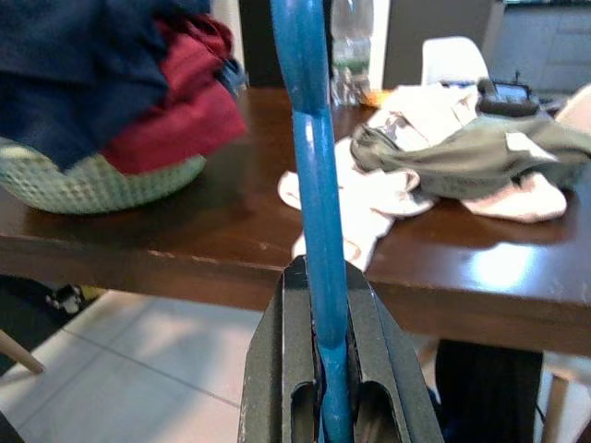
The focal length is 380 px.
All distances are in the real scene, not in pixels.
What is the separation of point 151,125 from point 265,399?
28.5cm

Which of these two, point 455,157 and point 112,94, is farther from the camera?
point 455,157

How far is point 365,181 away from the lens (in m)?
0.401

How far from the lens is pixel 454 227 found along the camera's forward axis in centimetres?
35.3

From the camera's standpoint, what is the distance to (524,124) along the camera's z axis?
1.314 feet

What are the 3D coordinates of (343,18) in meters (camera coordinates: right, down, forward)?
(0.089, -0.378, 0.716)

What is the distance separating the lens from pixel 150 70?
0.288 m

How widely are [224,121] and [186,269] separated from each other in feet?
0.452

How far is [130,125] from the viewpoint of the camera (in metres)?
0.293

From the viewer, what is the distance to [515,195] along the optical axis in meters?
0.367

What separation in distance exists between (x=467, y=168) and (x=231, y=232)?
0.248 m

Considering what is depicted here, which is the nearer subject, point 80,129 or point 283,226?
point 80,129

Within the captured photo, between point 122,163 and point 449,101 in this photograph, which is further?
point 449,101

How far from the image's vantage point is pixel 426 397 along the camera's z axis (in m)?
0.067

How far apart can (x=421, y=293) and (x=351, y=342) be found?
234 millimetres

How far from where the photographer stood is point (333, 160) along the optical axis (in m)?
0.065

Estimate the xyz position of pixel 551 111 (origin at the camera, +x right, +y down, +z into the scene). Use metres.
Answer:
(0.450, -0.185, 0.658)
